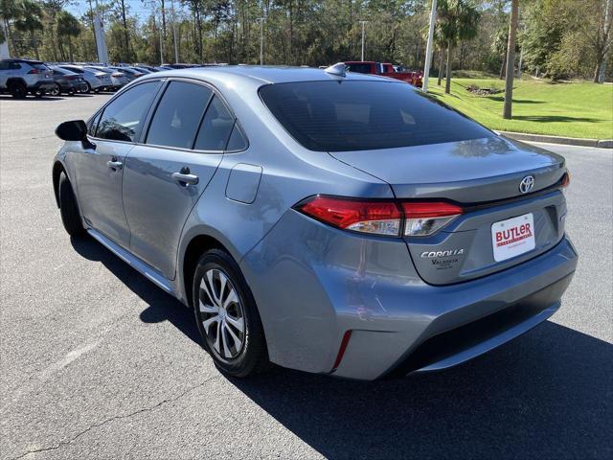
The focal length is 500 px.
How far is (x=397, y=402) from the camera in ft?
8.75

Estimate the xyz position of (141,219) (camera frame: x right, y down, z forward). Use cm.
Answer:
(-111, -7, 340)

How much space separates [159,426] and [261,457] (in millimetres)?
560

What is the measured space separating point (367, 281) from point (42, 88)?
27.2 metres

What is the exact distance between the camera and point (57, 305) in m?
3.77

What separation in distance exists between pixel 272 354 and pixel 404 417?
751 millimetres

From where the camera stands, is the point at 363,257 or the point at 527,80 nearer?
the point at 363,257

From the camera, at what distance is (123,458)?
229 cm

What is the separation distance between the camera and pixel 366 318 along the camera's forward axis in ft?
6.82

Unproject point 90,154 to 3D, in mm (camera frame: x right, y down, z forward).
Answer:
(-1762, -613, 4113)

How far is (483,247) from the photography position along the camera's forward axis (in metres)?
2.24

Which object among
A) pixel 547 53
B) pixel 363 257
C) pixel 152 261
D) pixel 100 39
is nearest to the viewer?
pixel 363 257

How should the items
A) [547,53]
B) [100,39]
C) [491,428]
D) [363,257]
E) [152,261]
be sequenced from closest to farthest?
[363,257], [491,428], [152,261], [100,39], [547,53]

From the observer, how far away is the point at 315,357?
7.43 feet

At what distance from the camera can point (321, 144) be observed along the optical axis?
2.46 metres

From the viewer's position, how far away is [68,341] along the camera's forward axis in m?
3.25

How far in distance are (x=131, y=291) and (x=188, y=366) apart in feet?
4.16

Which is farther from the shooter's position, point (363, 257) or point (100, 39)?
point (100, 39)

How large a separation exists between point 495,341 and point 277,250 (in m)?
1.13

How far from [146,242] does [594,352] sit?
297 centimetres

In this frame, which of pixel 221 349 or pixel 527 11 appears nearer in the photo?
pixel 221 349

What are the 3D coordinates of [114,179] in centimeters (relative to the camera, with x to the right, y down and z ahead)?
(-141, -37, 371)

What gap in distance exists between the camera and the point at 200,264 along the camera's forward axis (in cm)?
282
